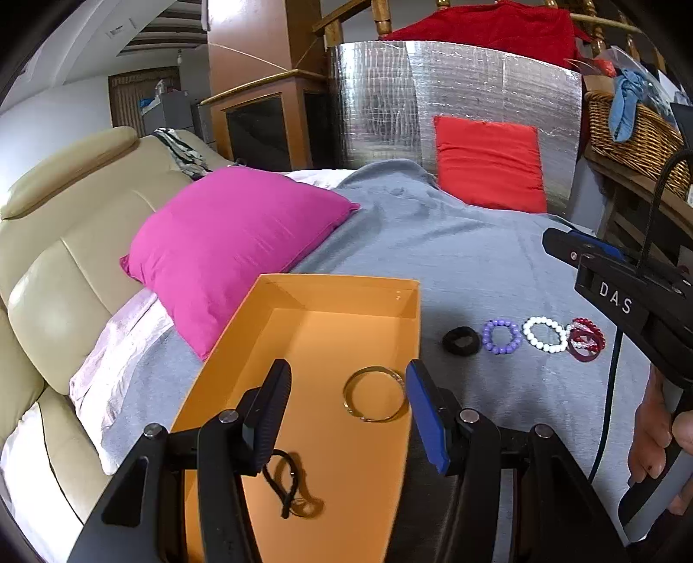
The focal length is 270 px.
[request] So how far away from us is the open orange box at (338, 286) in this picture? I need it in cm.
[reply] about 31.3 cm
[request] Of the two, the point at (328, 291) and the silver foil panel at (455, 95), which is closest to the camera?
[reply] the point at (328, 291)
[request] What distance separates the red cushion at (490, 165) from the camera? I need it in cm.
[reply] about 70.9 cm
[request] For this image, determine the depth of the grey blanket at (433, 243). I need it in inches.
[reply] about 19.1 in
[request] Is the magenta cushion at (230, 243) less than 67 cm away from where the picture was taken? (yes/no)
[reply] yes
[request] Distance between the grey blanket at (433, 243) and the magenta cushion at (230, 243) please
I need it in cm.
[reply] about 36.1 cm
